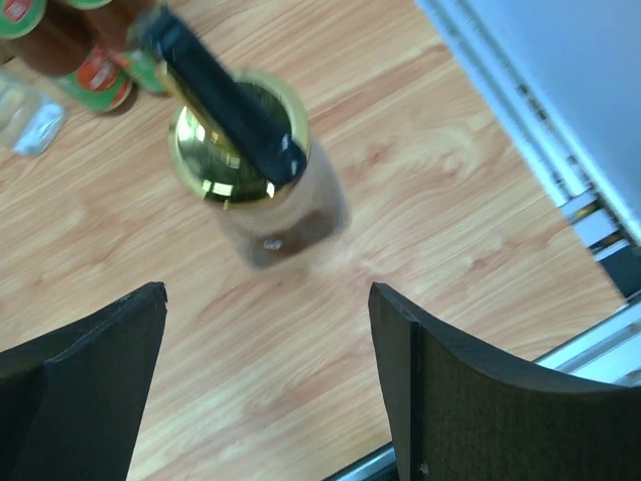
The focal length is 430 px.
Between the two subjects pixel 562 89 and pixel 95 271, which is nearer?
pixel 95 271

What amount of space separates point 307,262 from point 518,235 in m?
0.170

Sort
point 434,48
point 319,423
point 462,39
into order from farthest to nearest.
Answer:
point 462,39
point 434,48
point 319,423

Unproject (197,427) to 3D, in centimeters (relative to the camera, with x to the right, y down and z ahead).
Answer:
(-10.2, 15.4, 34.9)

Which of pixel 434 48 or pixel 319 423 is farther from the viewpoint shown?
pixel 434 48

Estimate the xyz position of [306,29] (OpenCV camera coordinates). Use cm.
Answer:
(-1.2, -18.5, 37.8)

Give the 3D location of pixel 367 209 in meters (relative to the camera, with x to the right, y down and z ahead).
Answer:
(0.038, -0.026, 0.363)

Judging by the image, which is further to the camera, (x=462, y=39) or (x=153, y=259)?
(x=462, y=39)

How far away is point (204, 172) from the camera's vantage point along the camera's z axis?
0.335 feet

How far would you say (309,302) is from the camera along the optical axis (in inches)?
14.06

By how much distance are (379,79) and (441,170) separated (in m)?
0.095

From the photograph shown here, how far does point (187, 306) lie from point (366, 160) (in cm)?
19.3

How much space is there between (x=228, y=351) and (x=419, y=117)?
0.827ft

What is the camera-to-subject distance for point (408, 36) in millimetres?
377

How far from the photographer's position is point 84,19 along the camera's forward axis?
28.3cm

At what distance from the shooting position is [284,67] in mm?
376

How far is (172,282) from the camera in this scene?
14.16 inches

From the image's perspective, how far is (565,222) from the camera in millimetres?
361

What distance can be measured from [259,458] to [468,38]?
1.333 ft

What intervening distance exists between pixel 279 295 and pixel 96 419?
267 millimetres

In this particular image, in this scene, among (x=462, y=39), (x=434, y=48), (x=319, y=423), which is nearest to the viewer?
(x=319, y=423)

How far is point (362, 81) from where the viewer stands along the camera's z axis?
1.226 ft

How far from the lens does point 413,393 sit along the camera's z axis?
0.102m
